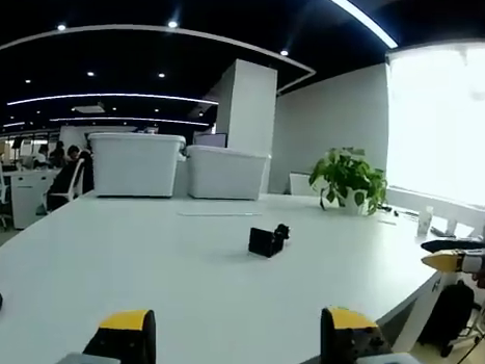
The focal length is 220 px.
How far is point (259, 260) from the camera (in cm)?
39.2
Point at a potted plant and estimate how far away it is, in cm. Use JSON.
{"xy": [358, 185], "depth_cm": 91.0}
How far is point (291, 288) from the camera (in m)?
0.295
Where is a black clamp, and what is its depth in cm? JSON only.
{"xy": [266, 243], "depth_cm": 40.7}
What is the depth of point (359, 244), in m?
0.517
